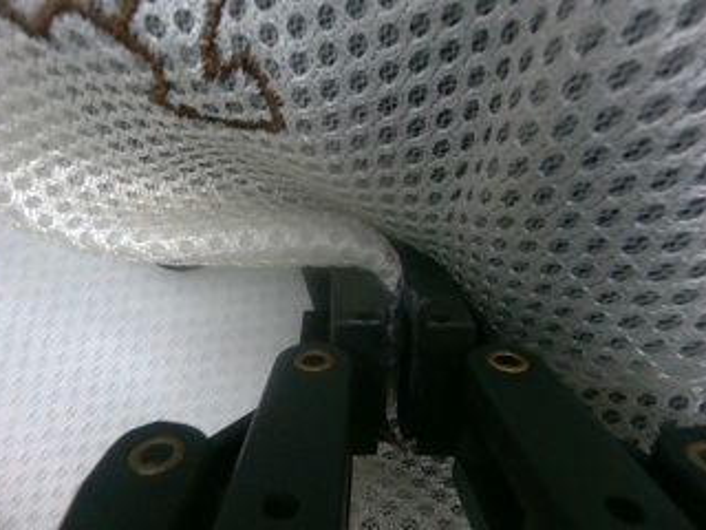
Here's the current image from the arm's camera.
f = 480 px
### How far apart, point to point, are the spot at <104, 299> and the spot at <186, 96>? Give it in cm. No need to be exact.
6 cm

### How far is the spot at <3, 352> away from the brown stitching located at <212, 67>? Give it in cm. No need to be exact.
11 cm

